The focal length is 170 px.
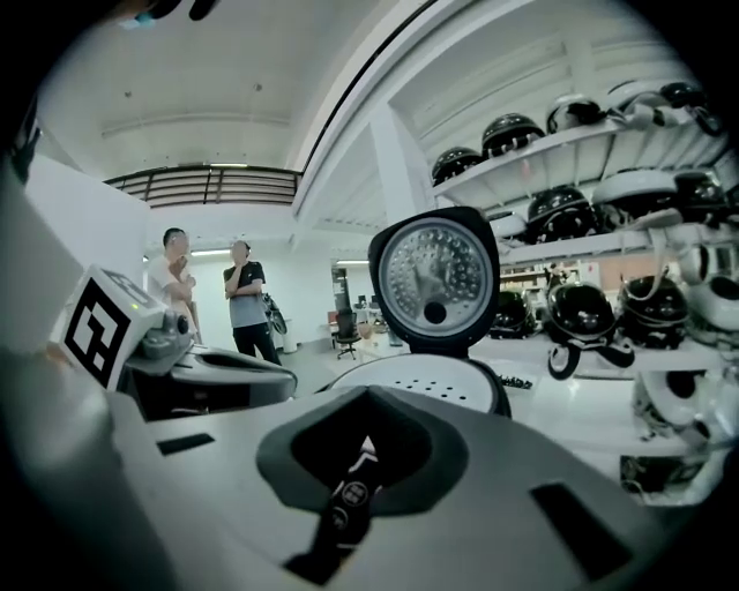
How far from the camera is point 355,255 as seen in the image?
522.8 centimetres

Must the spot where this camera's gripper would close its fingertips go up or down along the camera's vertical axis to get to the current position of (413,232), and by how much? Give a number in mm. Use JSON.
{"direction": "up", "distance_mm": 181}

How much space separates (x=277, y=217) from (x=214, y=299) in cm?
218.4

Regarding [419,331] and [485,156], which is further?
[485,156]

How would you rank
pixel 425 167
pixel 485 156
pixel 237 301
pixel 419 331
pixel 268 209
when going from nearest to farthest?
pixel 419 331
pixel 485 156
pixel 425 167
pixel 237 301
pixel 268 209

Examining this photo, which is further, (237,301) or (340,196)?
(340,196)

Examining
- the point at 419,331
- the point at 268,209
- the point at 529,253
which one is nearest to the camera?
the point at 419,331

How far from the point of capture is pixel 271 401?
0.117m

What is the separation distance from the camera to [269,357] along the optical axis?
5.150 feet

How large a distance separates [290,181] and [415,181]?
3092 mm

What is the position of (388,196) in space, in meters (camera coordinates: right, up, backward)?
(0.110, 0.615, -0.965)

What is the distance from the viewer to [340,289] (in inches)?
215.04

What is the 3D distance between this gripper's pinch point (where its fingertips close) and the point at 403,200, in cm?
99.3

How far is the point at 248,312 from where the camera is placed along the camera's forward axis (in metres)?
1.485

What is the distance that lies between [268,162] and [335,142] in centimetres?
499.7

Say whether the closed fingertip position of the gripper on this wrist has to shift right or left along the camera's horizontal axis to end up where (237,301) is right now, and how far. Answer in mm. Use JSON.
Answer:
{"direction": "left", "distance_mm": 1274}

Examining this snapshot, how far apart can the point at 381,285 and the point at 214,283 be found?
13.649ft

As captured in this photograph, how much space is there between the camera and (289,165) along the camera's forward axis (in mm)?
4044

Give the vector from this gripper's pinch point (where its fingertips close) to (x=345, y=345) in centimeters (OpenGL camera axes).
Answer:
(-58.3, -108.7, -397.9)

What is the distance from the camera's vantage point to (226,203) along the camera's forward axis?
7.216ft

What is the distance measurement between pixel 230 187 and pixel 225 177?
9.69 inches

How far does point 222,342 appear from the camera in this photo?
2.957 metres

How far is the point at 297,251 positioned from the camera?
3.939m

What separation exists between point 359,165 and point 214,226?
2.562 metres

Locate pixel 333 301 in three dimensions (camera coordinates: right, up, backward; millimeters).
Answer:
(-966, -92, -4456)

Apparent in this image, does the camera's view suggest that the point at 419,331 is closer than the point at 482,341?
Yes

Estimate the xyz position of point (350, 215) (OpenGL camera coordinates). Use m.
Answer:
(-0.375, 1.568, -3.090)
